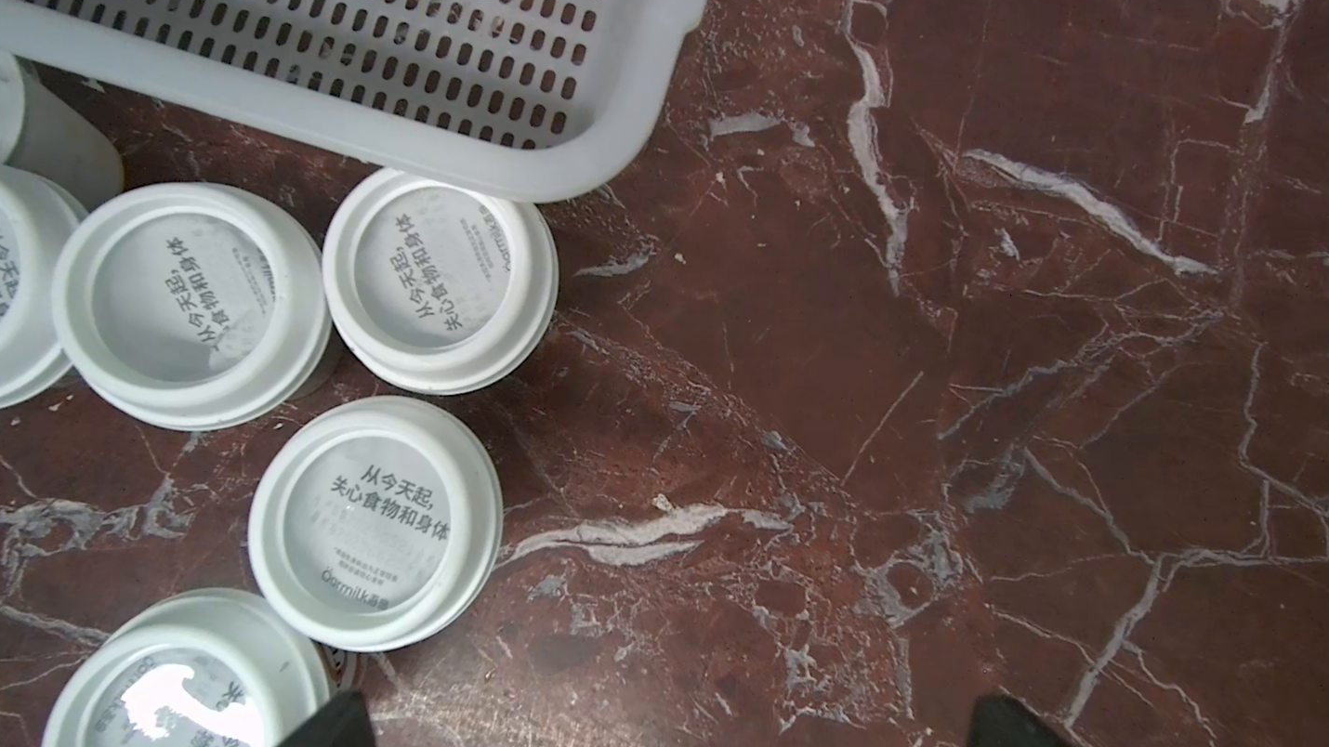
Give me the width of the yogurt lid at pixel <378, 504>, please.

6.9 centimeters.

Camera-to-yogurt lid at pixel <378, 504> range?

19.4 centimeters.

